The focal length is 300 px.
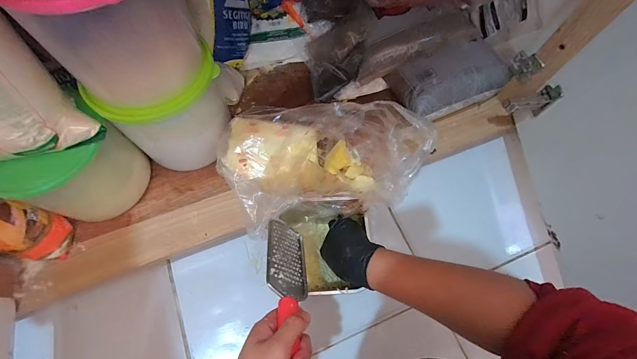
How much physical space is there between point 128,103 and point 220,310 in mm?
355

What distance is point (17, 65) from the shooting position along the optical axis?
0.955ft

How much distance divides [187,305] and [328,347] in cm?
24.0

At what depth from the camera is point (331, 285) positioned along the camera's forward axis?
47.4 cm

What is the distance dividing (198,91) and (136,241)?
0.818 feet

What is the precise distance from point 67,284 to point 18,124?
0.867ft

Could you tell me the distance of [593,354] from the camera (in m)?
0.227

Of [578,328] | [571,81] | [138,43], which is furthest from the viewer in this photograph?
[571,81]

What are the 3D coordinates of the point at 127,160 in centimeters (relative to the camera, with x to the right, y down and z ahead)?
(-27.9, -2.7, 43.5)

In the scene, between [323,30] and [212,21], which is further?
[323,30]

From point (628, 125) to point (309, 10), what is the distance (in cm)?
52.0

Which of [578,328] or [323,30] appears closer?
[578,328]

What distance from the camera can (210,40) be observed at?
50.0cm

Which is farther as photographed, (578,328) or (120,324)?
(120,324)

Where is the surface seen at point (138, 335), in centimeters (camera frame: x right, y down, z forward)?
(-28.1, 24.3, 46.5)

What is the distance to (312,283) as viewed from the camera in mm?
465

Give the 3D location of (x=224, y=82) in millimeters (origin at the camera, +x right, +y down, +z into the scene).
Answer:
(-149, -153, 473)

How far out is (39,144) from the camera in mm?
318

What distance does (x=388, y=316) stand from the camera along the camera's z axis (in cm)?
49.1

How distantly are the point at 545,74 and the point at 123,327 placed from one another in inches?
30.84

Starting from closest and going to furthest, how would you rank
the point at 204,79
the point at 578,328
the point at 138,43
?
the point at 578,328 < the point at 138,43 < the point at 204,79

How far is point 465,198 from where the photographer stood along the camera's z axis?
1.926 feet

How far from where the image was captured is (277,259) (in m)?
0.360
